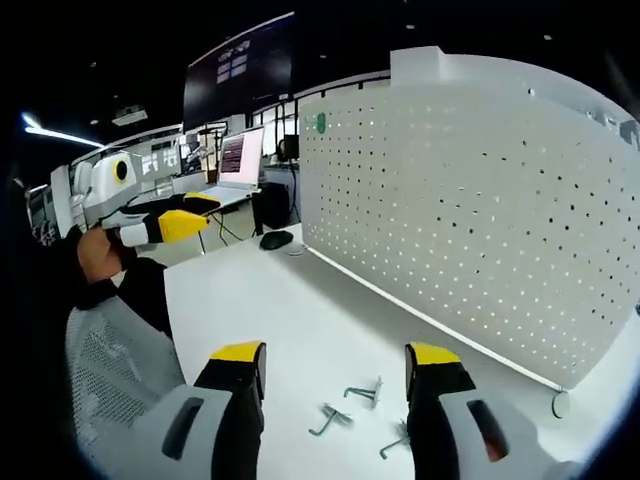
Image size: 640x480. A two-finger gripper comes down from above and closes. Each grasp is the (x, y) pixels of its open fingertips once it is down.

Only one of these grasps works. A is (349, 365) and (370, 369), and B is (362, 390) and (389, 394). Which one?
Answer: B

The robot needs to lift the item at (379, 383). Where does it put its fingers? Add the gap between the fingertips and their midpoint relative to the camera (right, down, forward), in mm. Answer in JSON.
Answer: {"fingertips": [[364, 392], [387, 394]], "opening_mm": 28, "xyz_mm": [55, 184, 211]}

